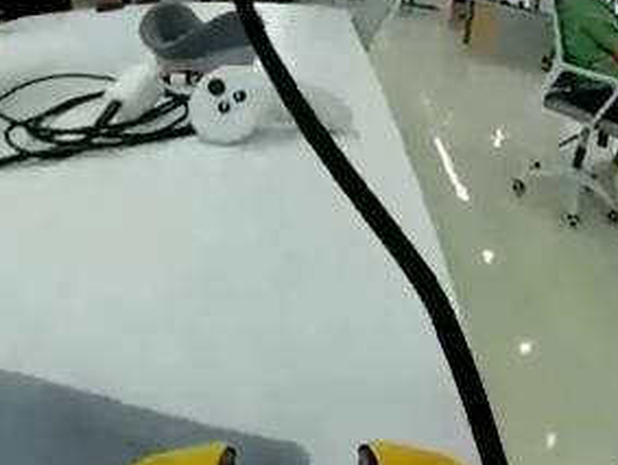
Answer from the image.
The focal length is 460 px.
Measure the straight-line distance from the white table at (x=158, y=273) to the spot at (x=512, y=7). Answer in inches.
I get 214.3 in.

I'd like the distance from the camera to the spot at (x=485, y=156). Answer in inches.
Roughly 94.4 in.

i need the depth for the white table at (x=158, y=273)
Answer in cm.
I'd say 22.4 cm.

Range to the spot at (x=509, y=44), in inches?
177.3 in from the camera.

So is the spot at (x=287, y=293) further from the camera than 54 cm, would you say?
no

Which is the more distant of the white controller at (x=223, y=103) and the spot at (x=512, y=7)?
The spot at (x=512, y=7) sits farther back.

